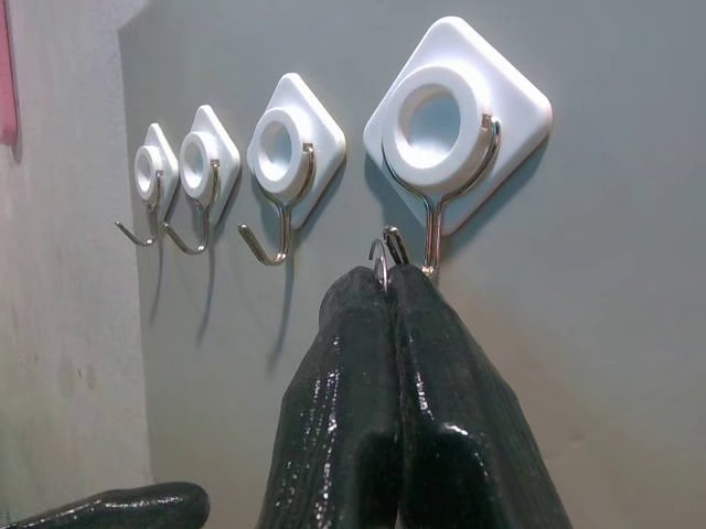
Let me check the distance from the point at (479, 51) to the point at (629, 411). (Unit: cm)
approximately 8.9 cm

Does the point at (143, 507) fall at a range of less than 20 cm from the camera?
yes

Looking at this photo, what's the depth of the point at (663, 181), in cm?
approximately 8.8 cm

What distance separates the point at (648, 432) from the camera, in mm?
approximately 93 mm

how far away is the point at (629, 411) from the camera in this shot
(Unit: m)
approximately 0.095 m

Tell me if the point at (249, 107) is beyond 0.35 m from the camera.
no

